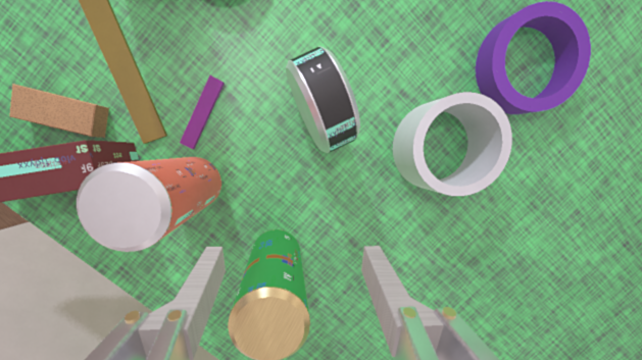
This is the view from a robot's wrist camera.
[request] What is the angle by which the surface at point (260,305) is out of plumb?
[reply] 90 degrees
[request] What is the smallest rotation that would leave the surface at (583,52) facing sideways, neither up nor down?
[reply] 88 degrees
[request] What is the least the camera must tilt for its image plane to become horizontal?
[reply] 10 degrees
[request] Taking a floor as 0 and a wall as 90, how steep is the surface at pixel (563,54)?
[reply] 90 degrees
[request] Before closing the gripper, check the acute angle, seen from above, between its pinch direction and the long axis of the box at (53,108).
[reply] 14 degrees
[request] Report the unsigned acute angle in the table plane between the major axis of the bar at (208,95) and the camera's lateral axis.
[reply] 62 degrees
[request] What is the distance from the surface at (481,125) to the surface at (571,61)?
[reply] 11 centimetres
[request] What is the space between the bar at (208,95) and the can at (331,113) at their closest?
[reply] 7 centimetres
